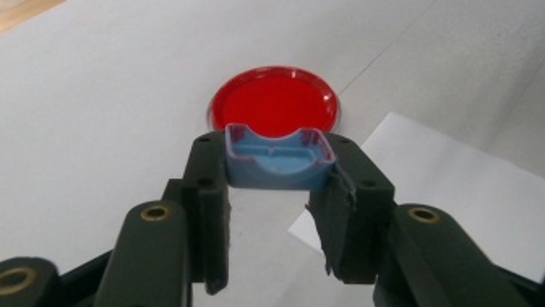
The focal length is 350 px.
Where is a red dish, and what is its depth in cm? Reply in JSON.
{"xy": [273, 98], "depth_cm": 21.8}
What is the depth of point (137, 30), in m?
0.306
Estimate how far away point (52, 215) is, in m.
0.195
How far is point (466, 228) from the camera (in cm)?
16.9
